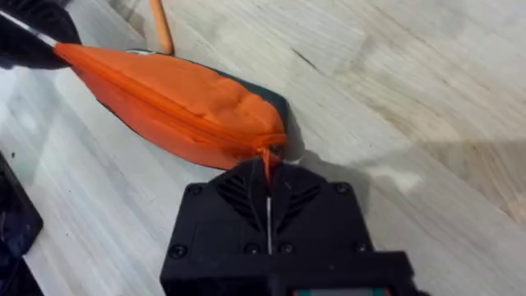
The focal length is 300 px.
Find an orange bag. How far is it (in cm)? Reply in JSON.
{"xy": [210, 116], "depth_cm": 21.9}
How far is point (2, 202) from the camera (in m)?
0.422
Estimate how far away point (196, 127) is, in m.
0.217
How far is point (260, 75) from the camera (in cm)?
28.3
